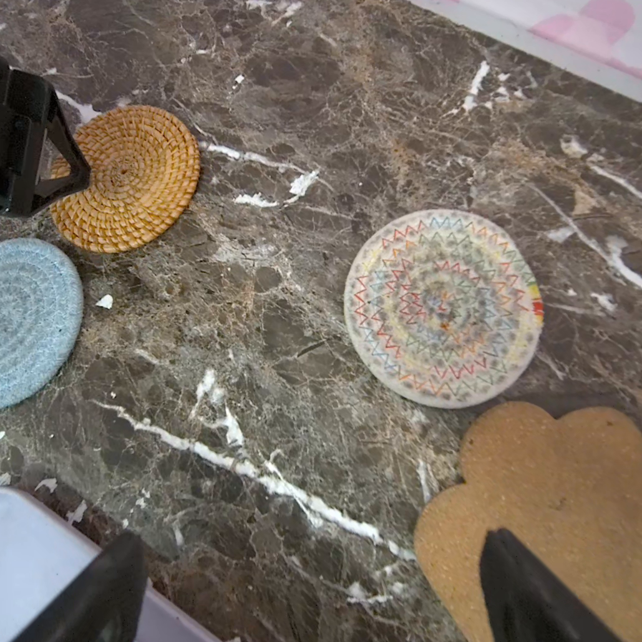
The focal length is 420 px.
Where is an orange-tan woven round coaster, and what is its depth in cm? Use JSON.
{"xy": [136, 144], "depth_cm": 29.0}
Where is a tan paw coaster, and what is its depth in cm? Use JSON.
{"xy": [561, 481], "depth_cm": 19.7}
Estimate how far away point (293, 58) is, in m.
0.302
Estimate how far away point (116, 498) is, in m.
0.227
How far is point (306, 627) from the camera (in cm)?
19.9
